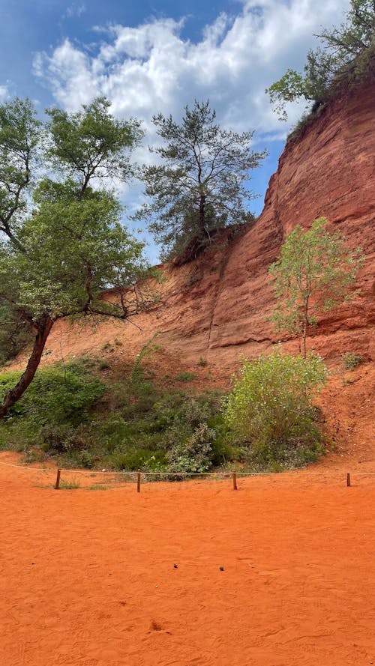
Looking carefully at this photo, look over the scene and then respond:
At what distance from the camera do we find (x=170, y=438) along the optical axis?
1196 centimetres

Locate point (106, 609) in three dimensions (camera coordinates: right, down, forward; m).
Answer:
(-0.76, 2.61, 3.56)

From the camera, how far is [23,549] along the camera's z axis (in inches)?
201

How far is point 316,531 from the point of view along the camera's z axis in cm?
539

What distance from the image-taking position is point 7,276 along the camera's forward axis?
14828mm

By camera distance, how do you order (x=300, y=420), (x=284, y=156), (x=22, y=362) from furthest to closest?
(x=22, y=362)
(x=284, y=156)
(x=300, y=420)

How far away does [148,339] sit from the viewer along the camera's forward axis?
21609 mm

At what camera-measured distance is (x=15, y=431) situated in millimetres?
14531

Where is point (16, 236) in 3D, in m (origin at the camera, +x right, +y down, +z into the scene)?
(-7.82, -4.44, 17.33)

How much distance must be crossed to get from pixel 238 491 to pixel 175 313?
15046 millimetres

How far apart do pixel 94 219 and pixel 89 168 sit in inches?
233

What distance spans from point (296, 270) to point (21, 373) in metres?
16.1

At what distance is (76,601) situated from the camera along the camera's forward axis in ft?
12.2

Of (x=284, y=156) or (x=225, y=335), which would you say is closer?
(x=225, y=335)

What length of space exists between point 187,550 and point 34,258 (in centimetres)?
1318

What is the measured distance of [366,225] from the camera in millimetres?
14758

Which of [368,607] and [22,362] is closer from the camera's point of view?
[368,607]

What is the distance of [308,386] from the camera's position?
33.6 feet

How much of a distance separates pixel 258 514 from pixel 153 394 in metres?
9.99

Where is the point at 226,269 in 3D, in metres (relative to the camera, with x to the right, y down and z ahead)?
(2.19, -3.62, 21.45)

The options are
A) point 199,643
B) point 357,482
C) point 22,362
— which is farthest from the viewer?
point 22,362

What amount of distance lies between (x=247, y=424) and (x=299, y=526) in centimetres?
459

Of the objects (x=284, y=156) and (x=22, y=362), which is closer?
(x=284, y=156)
